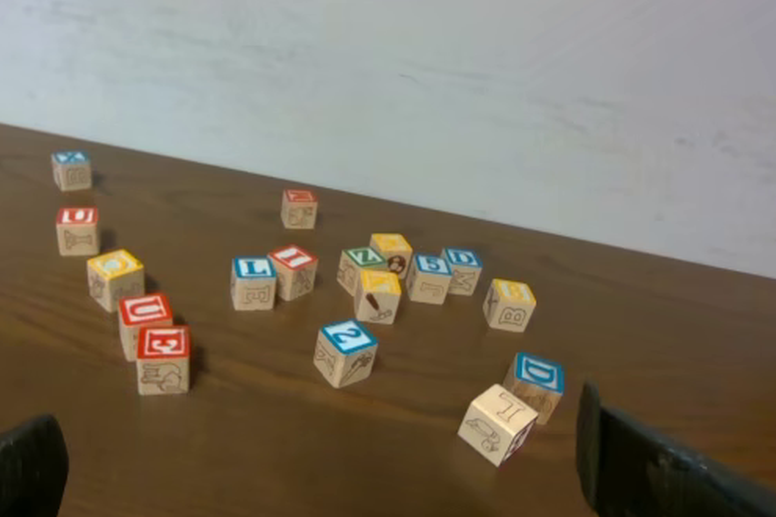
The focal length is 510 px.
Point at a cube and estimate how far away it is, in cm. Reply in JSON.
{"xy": [115, 271], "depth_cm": 36.0}
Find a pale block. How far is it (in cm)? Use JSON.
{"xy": [508, 303], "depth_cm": 41.3}
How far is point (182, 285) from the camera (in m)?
0.409
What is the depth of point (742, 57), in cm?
48.7
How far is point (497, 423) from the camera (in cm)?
29.6
